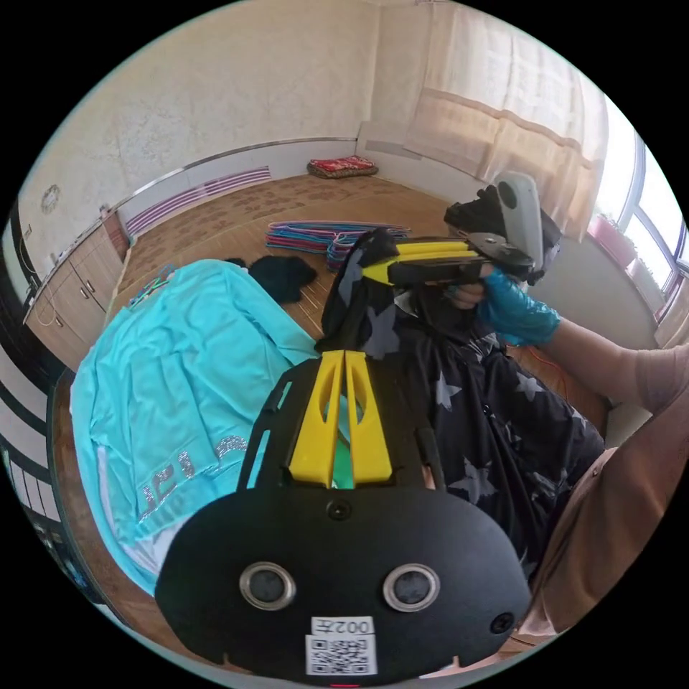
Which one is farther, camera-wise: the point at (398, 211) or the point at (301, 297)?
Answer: point at (398, 211)
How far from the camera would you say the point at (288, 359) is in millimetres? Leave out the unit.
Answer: 358
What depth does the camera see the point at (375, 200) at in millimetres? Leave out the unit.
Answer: 1061
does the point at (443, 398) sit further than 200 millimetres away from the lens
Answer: Yes.
